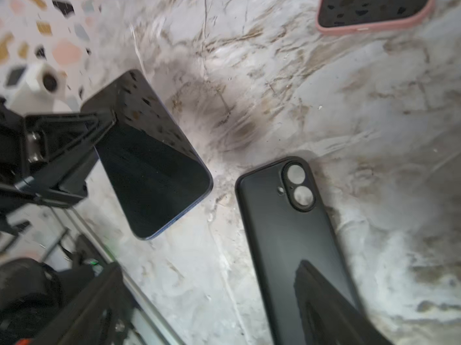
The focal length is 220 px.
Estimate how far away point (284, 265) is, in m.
0.19
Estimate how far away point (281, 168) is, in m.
0.20
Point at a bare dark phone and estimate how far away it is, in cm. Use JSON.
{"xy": [291, 235], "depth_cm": 19.0}
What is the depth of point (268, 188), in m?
0.21
